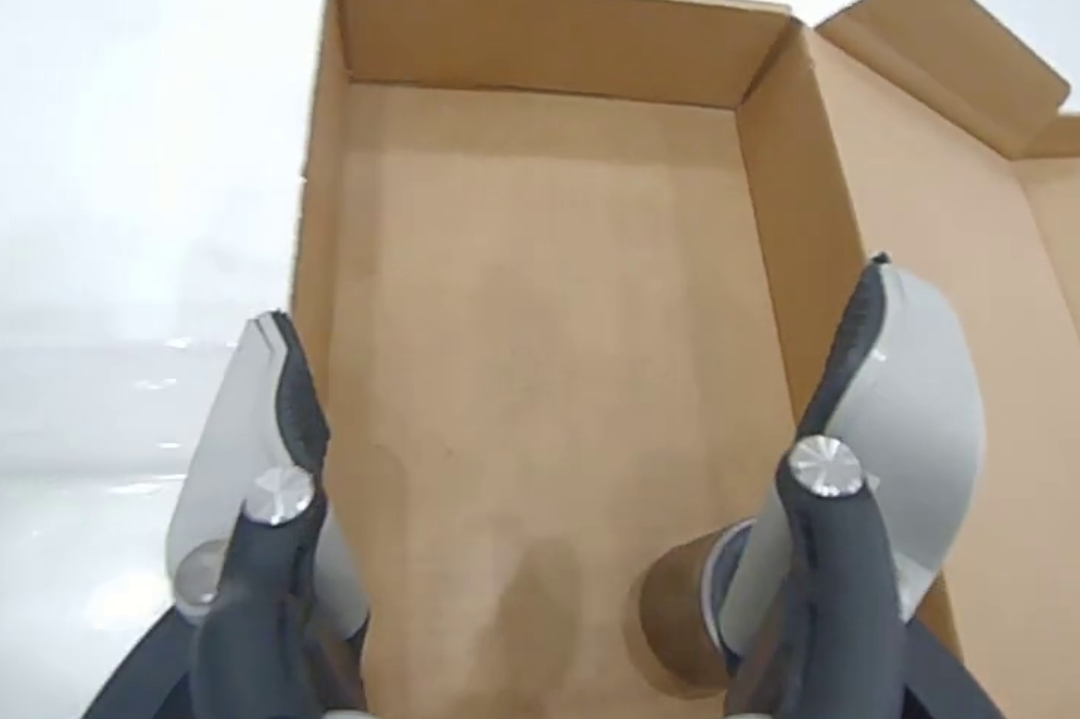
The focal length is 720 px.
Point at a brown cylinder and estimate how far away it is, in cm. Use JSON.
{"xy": [682, 645], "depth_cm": 24.4}
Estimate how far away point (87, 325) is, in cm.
28.5
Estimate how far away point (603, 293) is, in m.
0.33
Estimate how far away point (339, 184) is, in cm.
31.2
